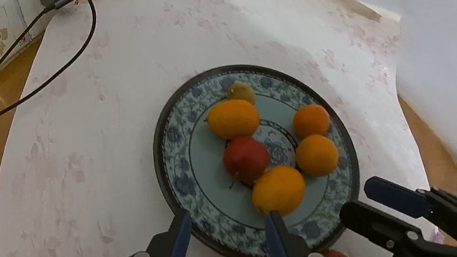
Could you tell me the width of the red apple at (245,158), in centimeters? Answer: 3 centimeters.
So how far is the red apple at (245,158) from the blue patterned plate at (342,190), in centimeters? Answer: 10 centimeters.
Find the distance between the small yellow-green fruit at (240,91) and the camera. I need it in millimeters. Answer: 177 millimeters.
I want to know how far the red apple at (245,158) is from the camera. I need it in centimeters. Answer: 15 centimeters.
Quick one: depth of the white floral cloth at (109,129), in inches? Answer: 6 inches.
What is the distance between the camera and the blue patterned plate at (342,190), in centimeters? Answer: 17 centimeters.
